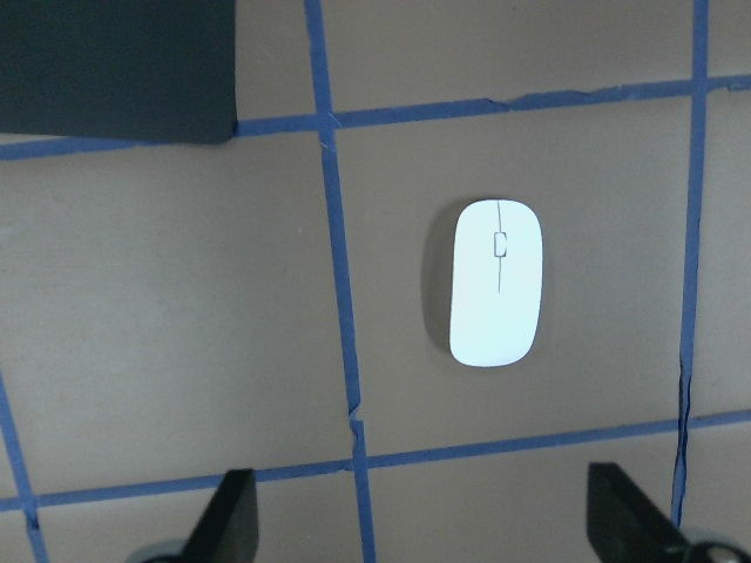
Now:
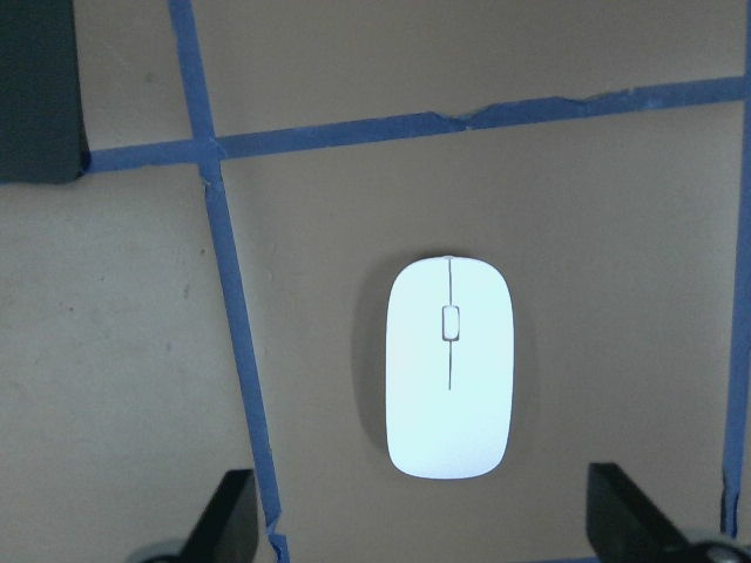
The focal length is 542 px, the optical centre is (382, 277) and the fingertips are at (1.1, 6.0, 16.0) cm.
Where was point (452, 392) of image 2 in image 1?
[500, 295]
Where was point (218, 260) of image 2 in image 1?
[327, 204]
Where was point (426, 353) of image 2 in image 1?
[482, 266]
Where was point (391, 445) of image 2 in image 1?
[452, 337]
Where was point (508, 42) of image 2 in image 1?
[540, 52]
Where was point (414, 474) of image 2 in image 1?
[466, 360]
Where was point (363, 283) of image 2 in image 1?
[432, 219]
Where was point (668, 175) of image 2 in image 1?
[642, 145]
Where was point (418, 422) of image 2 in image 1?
[474, 319]
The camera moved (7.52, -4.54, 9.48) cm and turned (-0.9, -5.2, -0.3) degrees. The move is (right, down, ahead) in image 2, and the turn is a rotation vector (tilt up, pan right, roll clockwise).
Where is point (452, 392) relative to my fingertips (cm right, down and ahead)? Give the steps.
Same point in image 1: (500, 295)
Lens distortion: small
Corrected for the turn = (500, 295) rotated by (0.9, 5.2, 0.3) degrees = (553, 288)
Shift in y = 288 - 392 = -104 px
Pixels from centre = 288 - 277 = 11 px
Depth = (focal length × move down - pixels from centre × move ahead) / shift = (542 × (-4.54) - 11 × 9.48) / (-104) = (-2460.68 - 104.28) / (-104) = -2564.96 / (-104) = 24.7 cm
Right of the camera = (x - centre x) × depth / focal length = (452 - 382) × 24.7 / 542 = 3.2 cm
Down from the camera = (y - centre y) × depth / focal length = (392 - 277) × 24.7 / 542 = 5.2 cm
From the fingertips = (right, down, depth) - fingertips = (3.2, 5.2, 24.7) - (1.1, 6.0, 16.0) = (2.1, -0.8, 8.7) cm
Between the fingers? no
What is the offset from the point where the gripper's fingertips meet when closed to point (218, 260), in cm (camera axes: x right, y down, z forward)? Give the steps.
Same point in image 1: (327, 204)
Lens distortion: small
Corrected for the turn = (327, 204) rotated by (0.9, 5.2, 0.3) degrees = (377, 196)
Shift in x = 377 - 218 = 159 px
Pixels from centre = 377 - 382 = -5 px
Depth = (focal length × move right - pixels from centre × move ahead) / shift = (542 × 7.52 - (-5) × 9.48) / 159 = (4075.84 - (-47.4)) / 159 = 4123.24 / 159 = 25.9 cm
Right of the camera = (x - centre x) × depth / focal length = (218 - 382) × 25.9 / 542 = -7.8 cm
Down from the camera = (y - centre y) × depth / focal length = (260 - 277) × 25.9 / 542 = -0.8 cm
From the fingertips = (right, down, depth) - fingertips = (-7.8, -0.8, 25.9) - (1.1, 6.0, 16.0) = (-8.9, -6.8, 9.9) cm
Between the fingers? no
